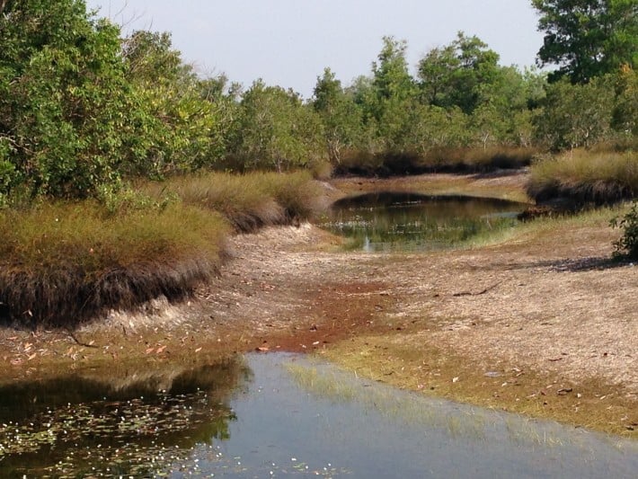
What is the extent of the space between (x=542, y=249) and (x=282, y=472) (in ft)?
61.0

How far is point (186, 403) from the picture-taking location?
610 inches

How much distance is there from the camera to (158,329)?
19859mm

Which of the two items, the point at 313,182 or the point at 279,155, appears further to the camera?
the point at 279,155

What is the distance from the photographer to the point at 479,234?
38.3 metres

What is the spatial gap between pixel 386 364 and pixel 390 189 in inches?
2265

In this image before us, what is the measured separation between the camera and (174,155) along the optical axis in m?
27.4

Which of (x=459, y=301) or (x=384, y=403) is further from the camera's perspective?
(x=459, y=301)

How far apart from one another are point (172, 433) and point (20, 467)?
232 centimetres

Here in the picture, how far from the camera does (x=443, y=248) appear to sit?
110 ft

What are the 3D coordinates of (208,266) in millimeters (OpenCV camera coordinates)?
(-2606, 633, 21797)

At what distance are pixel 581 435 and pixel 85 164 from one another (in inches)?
526

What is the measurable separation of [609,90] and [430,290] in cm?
5012

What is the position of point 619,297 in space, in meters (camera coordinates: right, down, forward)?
(6.08, 1.18, 18.77)

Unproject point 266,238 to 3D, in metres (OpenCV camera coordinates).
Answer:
(-1.85, -0.03, 32.72)

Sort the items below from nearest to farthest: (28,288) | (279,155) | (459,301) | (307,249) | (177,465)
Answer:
(177,465), (28,288), (459,301), (307,249), (279,155)

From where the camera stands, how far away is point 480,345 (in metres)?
17.4

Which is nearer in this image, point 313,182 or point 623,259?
point 623,259

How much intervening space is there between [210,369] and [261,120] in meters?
33.9

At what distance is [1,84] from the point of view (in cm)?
1862

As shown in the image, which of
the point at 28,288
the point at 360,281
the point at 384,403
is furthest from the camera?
the point at 360,281

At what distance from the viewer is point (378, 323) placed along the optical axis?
21047 mm

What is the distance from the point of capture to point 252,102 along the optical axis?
50.8 m
